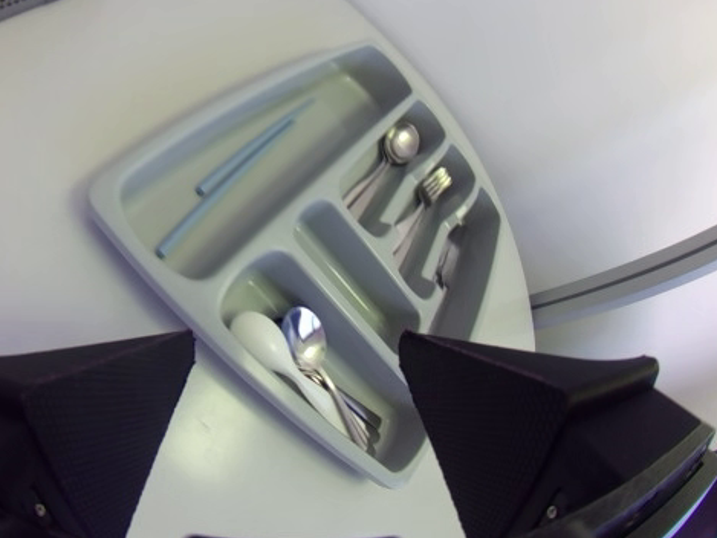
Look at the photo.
- What is the Euclidean distance between the drawer tray at pixel x=113, y=199 and the fork at pixel x=433, y=185 in centimetres? Just the number.
= 34.9
- I'd like the distance from the camera to the pale blue stick at pixel x=242, y=158. Measure in centimetres. Just the number.
= 23.5
- The surface at x=194, y=505 or the fork at pixel x=433, y=185, farther from camera?
= fork at pixel x=433, y=185
- what is distance of the drawer tray at pixel x=113, y=199 to the camera
Measure in centimetres. Just the number.
= 13.8
- hey which is further back, the surface at x=445, y=211 or the surface at x=318, y=366
= surface at x=445, y=211
- depth check: the surface at x=431, y=25 beyond the surface at x=162, y=95?
= Yes
- At what distance from the camera does the surface at x=60, y=311 appear in centimetres? Just the number.
= 13.1
